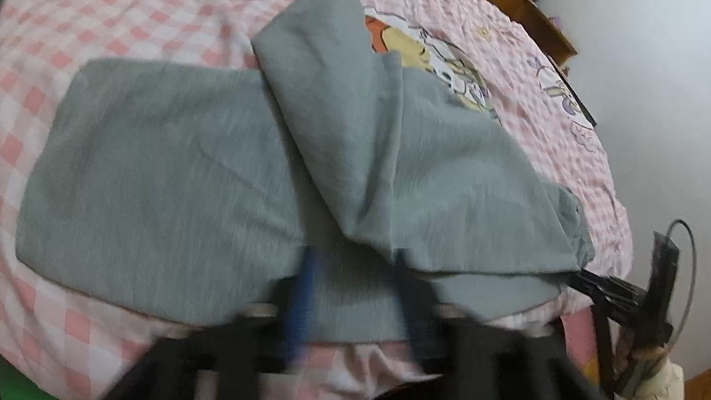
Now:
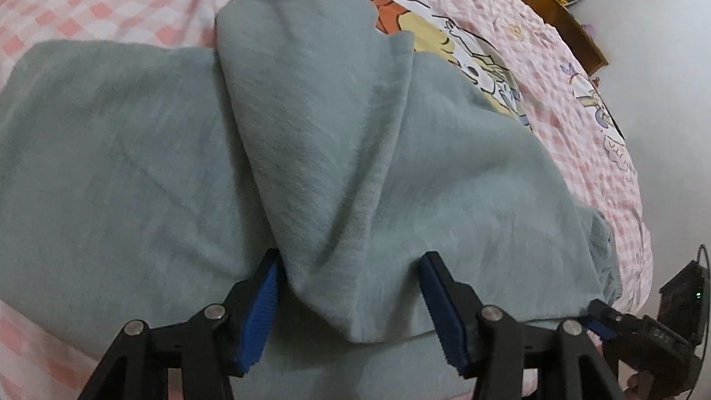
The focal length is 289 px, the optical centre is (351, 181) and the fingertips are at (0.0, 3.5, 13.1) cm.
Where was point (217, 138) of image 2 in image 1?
[274, 137]
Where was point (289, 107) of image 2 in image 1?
[329, 114]
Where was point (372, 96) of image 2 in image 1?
[377, 103]
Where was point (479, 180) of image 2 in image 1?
[457, 161]
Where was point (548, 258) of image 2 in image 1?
[520, 222]
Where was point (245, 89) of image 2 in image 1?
[295, 102]
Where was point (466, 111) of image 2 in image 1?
[444, 110]
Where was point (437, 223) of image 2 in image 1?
[430, 192]
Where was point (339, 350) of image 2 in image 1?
[379, 278]
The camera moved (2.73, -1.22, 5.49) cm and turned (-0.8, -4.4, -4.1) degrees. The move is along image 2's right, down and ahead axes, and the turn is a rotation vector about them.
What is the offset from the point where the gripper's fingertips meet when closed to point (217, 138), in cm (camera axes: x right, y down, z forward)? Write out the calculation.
Same point in image 1: (274, 137)
Lens distortion: too large to triangulate
Estimated depth ≈ 11.5 cm
Right of the camera ≈ -5.8 cm
Down from the camera ≈ -1.8 cm
Offset = (right, down, depth) - fingertips = (-5.8, -1.8, 11.5) - (0.0, 3.5, 13.1) = (-5.8, -5.3, -1.6) cm
Is that point where the fingertips would close? no
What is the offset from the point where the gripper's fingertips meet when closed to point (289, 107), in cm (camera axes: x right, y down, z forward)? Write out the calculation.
Same point in image 1: (329, 114)
Lens distortion: small
Corrected for the turn = (329, 114) rotated by (0.8, 4.4, 4.1) degrees = (356, 109)
Disparity in x = 356 - 289 = 67 px
Pixels from centre = 356 - 351 = 5 px
Depth = (focal length × move right - pixels from centre × move ahead) / disparity = (289 × 2.73 - 5 × 5.49) / 67 = (788.97 - 27.45) / 67 = 761.52 / 67 = 11.4 cm
Right of the camera = (x - centre x) × depth / focal length = (289 - 351) × 11.4 / 289 = -2.4 cm
Down from the camera = (y - centre y) × depth / focal length = (107 - 181) × 11.4 / 289 = -2.9 cm
Offset = (right, down, depth) - fingertips = (-2.4, -2.9, 11.4) - (0.0, 3.5, 13.1) = (-2.4, -6.4, -1.7) cm
Is that point where the fingertips would close? no
